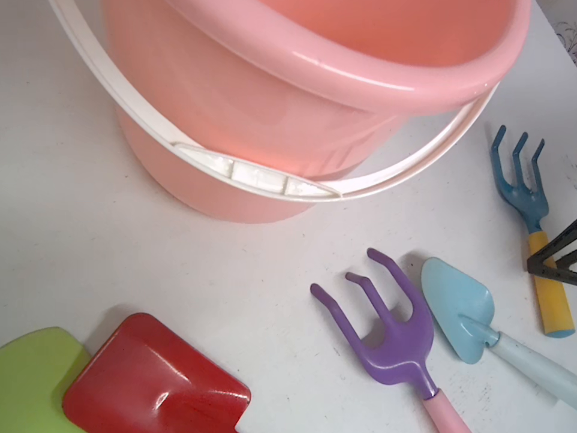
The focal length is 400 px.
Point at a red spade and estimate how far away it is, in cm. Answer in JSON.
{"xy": [153, 400], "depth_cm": 23.2}
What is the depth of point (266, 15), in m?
0.119
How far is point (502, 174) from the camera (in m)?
0.439
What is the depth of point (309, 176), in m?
0.210
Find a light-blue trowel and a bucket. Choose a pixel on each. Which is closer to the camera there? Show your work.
Light-blue trowel: at (462, 305), depth ≈ 35.8 cm
Bucket: at (301, 30), depth ≈ 12.3 cm
Comparison: 12.3 < 35.8
Closer to the camera: bucket
